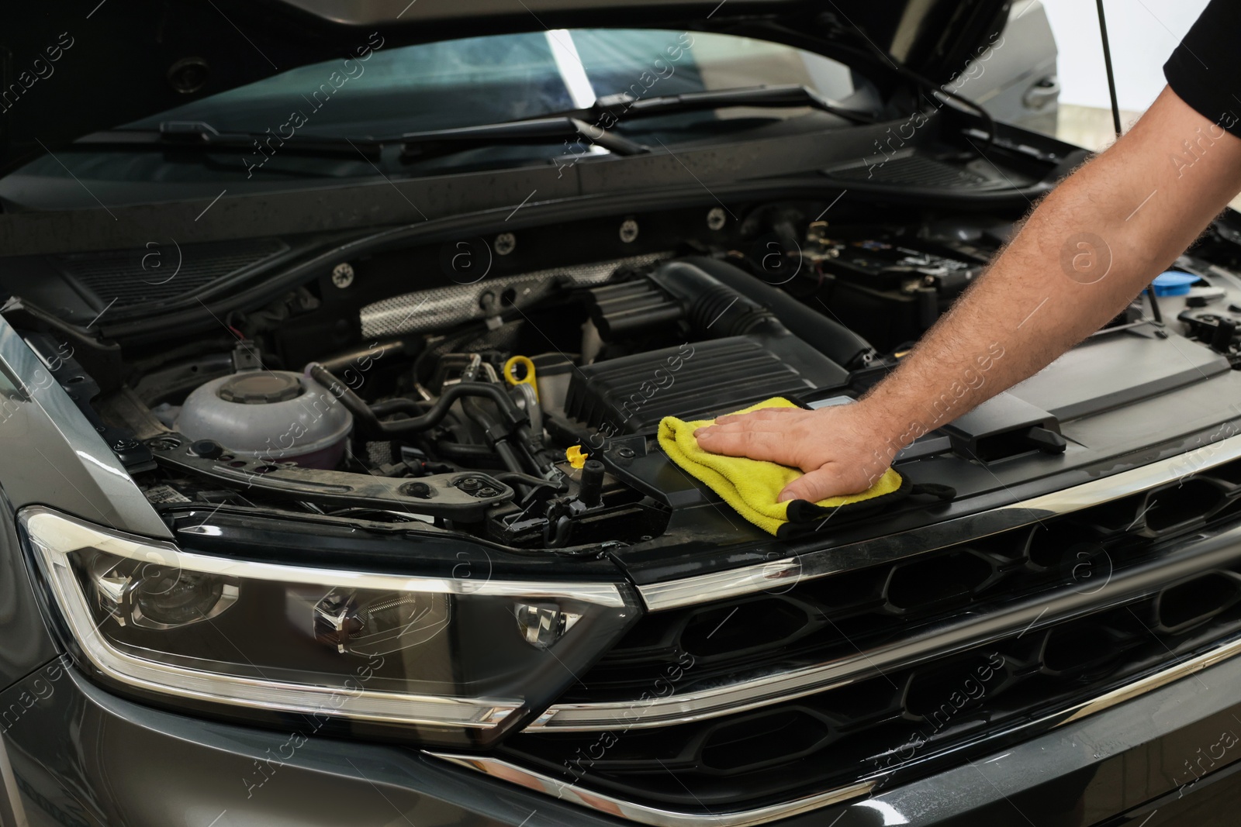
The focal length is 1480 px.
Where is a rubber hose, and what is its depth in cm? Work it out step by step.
Pixel: (421, 419)
Endpoints: (307, 372), (525, 415)
Span in pixels = sqrt((525 - 307)**2 + (415 - 372)**2) = 222 px
Real span ~ 27.3 cm
Distance = focal length * real span / span in pixels = 1480 * 27.3 / 222 = 182.0 cm
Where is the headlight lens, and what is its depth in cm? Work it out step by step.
Pixel: (323, 632)
Endpoints: (55, 601), (591, 661)
Span in pixels = sqrt((591 - 55)**2 + (661 - 601)**2) = 539 px
Real span ~ 51.8 cm
Distance = focal length * real span / span in pixels = 1480 * 51.8 / 539 = 142.2 cm
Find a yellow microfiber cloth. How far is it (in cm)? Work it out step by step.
Pixel: (761, 477)
Endpoints: (659, 444), (942, 494)
Span in pixels = sqrt((942 - 659)**2 + (494 - 444)**2) = 287 px
Real span ~ 30.6 cm
Distance = focal length * real span / span in pixels = 1480 * 30.6 / 287 = 157.8 cm
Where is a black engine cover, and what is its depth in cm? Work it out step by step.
Pixel: (696, 380)
Endpoints: (565, 401), (843, 368)
Span in pixels = sqrt((843 - 565)**2 + (401 - 368)**2) = 280 px
Real span ~ 34.9 cm
Distance = focal length * real span / span in pixels = 1480 * 34.9 / 280 = 184.5 cm
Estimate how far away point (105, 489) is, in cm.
143.0
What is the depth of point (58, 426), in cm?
147.1
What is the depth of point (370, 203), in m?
2.046
